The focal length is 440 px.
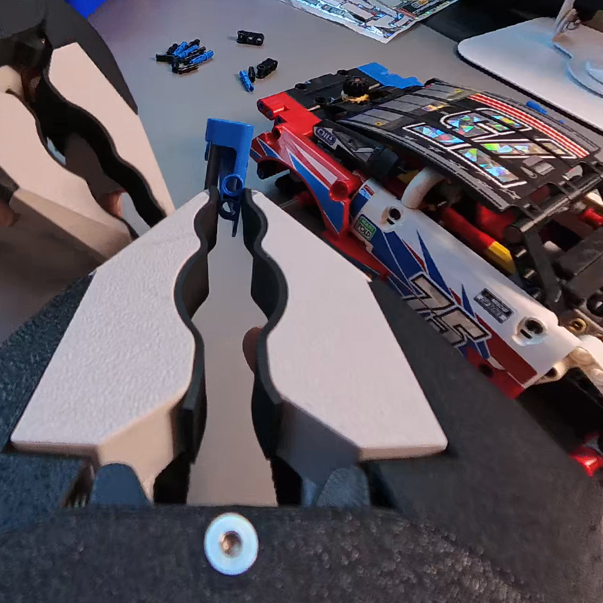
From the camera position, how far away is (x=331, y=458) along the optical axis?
0.239ft

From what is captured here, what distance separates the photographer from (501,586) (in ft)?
0.18

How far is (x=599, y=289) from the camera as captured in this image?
6.98 inches

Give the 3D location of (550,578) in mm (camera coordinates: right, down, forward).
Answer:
(27, 30, 61)

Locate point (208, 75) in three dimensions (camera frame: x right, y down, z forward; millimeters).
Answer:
(-74, -177, 314)

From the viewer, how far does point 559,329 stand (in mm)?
168

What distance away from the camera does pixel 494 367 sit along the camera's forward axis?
18.4 cm

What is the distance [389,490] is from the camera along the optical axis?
0.218 ft

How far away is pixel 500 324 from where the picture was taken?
0.574 feet

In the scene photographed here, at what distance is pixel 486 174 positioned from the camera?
0.17 m

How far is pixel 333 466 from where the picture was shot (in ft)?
0.24

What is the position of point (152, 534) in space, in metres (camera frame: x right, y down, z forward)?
(-0.018, 0.026, 0.053)
